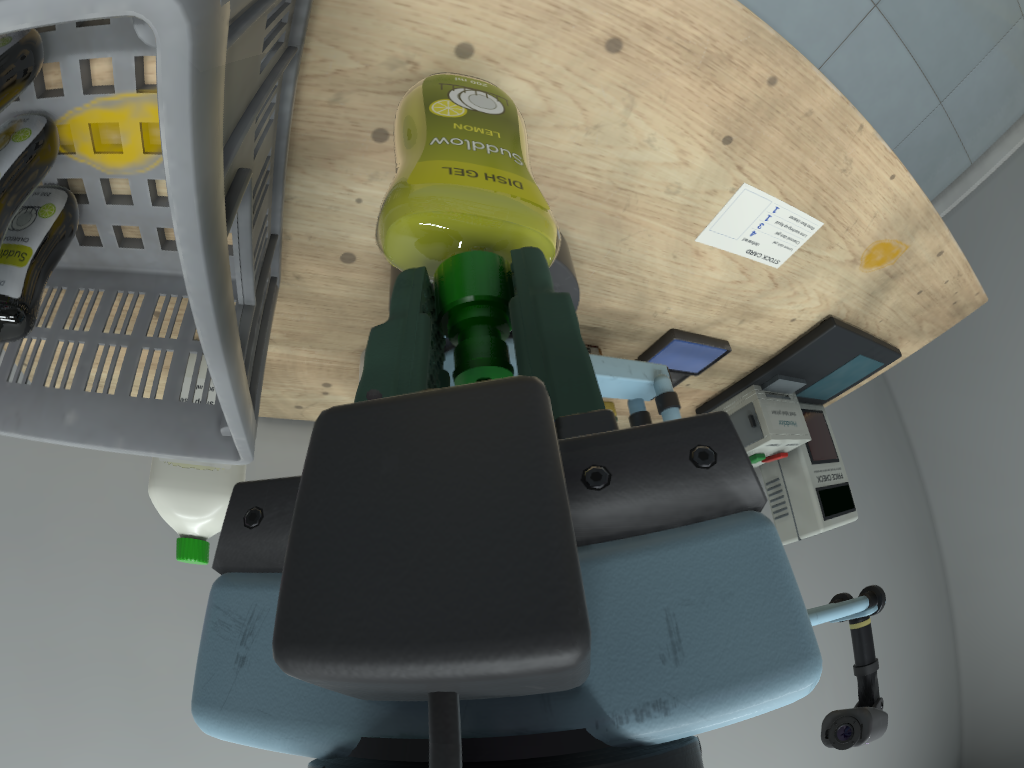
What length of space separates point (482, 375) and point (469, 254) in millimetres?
40

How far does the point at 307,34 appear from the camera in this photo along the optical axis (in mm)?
187

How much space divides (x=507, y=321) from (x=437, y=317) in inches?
0.87

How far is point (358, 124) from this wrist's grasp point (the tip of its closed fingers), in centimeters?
18.4

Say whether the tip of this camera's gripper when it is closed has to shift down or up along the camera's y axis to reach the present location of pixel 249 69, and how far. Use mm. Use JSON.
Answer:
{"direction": "up", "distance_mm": 89}

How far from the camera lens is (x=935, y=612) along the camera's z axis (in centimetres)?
111.7

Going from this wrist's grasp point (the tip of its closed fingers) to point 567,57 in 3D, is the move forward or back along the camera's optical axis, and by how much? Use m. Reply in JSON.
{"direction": "forward", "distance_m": 0.071}

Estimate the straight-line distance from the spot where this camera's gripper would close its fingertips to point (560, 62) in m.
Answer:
0.182

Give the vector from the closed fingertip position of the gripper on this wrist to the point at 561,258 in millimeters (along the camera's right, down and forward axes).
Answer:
(49, -62, 180)

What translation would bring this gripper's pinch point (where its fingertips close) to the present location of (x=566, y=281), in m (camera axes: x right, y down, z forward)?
(0.055, -0.048, 0.196)

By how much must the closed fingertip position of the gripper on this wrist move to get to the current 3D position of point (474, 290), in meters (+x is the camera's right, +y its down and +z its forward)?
(0.001, 0.004, -0.019)

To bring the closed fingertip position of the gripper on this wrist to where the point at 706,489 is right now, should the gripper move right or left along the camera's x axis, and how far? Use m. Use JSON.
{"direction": "right", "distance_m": 0.042}

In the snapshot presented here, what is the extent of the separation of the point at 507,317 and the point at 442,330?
0.85 inches

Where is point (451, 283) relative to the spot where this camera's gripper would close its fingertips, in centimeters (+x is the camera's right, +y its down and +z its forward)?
(-0.6, 0.0, -1.5)

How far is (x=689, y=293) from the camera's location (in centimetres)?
45.9

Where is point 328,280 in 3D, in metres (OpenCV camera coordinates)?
(-0.161, -0.091, 0.376)

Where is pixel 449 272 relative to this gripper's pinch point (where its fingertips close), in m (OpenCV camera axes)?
(-0.007, -0.004, -0.013)

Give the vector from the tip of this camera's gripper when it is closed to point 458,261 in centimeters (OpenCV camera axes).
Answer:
(-0.5, -0.7, -1.3)

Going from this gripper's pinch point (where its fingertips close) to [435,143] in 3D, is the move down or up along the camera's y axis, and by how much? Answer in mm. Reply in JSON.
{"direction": "up", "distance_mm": 60}

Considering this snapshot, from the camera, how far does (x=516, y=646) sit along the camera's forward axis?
3.4 cm
